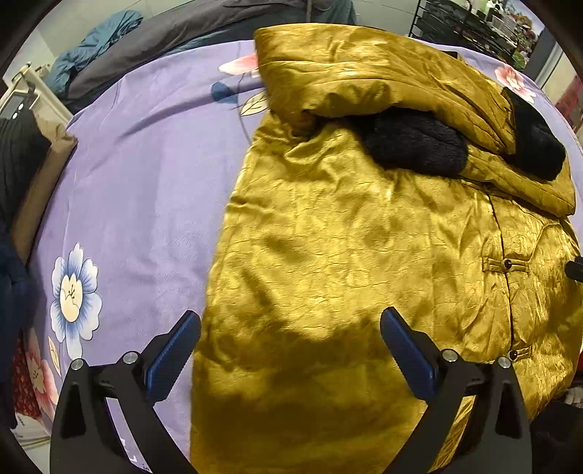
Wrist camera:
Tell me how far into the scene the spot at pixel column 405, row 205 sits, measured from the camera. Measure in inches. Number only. 6.4
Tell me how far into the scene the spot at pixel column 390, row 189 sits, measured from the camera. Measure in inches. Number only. 6.5
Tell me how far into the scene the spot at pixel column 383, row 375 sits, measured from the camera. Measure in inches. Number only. 5.0
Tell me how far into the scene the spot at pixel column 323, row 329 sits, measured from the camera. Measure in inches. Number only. 5.4
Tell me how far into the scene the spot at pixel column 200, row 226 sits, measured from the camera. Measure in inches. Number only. 6.5
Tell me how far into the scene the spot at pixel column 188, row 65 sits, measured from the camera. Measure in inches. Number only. 10.5
